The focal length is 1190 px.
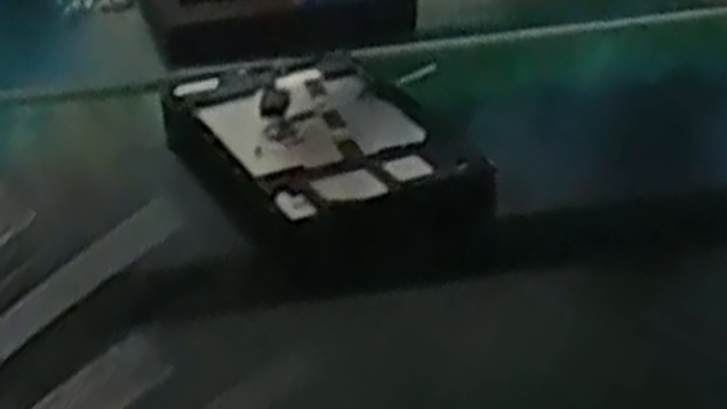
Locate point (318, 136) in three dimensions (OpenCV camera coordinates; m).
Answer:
(-0.031, -0.047, 0.833)

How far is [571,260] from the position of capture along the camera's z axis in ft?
2.555

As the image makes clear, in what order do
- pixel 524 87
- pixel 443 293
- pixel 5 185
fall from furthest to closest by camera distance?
pixel 524 87 → pixel 5 185 → pixel 443 293

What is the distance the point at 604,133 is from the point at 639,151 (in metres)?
0.063

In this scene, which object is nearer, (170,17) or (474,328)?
(474,328)

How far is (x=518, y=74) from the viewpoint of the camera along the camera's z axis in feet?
4.341

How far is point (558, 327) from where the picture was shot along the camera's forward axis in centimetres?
78.9

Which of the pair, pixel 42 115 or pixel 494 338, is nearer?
pixel 494 338

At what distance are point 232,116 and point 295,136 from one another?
0.201ft

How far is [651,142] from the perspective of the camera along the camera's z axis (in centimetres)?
146.7

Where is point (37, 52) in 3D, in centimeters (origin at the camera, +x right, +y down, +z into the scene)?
(-34.9, -16.2, 128.9)

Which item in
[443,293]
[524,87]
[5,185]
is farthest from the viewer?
[524,87]

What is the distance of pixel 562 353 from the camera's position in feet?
2.607

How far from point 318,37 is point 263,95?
0.190m

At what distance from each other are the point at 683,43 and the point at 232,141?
2.517 feet

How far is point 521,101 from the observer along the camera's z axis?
4.408 feet

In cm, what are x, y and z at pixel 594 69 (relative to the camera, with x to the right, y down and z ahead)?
(26.6, -15.5, 137.9)

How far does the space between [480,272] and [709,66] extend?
2.545ft

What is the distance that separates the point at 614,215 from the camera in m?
0.778

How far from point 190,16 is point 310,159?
297 mm

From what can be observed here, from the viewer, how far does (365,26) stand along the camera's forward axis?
1.075 m

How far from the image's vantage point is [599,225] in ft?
2.555

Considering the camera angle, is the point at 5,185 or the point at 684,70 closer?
the point at 5,185
